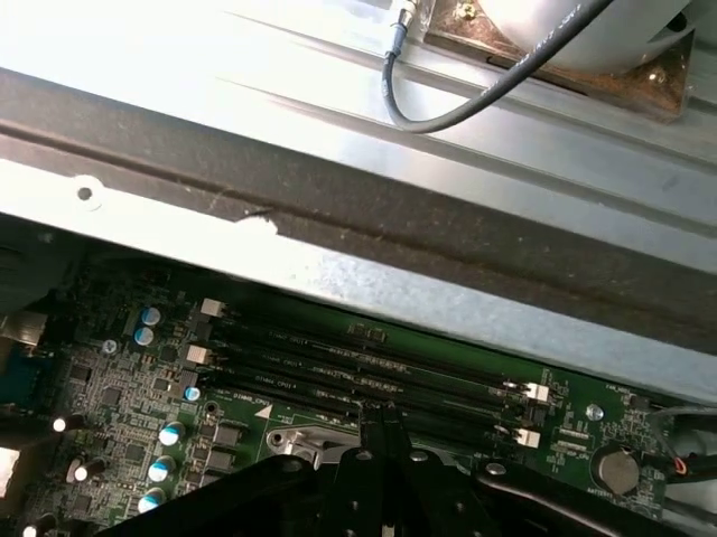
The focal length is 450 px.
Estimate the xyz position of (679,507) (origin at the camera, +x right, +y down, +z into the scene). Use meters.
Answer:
(0.171, 0.122, 0.233)

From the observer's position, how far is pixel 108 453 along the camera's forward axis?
0.634ft

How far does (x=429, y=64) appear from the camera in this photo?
25.9 centimetres

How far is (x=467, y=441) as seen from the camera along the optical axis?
20.7 cm

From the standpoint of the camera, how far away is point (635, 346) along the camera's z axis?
0.064 meters

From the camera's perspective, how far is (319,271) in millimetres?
61

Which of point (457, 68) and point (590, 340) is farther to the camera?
point (457, 68)

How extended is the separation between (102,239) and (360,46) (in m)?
0.235

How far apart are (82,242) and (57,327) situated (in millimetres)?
58

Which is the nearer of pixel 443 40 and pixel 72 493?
pixel 72 493

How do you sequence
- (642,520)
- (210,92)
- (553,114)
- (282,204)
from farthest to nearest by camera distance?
(553,114) > (210,92) > (642,520) > (282,204)

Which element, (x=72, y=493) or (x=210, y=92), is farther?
(x=210, y=92)

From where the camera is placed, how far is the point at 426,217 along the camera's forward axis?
0.062 metres

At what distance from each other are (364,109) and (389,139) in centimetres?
2.2

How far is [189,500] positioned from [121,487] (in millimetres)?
137

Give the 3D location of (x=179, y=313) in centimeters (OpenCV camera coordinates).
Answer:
(-8.1, 1.7, 20.4)

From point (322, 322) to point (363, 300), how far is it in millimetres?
151

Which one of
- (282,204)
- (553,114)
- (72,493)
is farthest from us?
(553,114)

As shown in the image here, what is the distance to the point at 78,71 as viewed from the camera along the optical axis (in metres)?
0.236

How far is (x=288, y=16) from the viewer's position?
9.91 inches

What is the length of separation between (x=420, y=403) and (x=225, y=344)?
94mm

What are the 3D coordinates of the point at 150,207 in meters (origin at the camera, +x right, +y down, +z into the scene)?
(-0.028, -0.009, 0.060)

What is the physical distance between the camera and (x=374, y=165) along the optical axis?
0.815ft
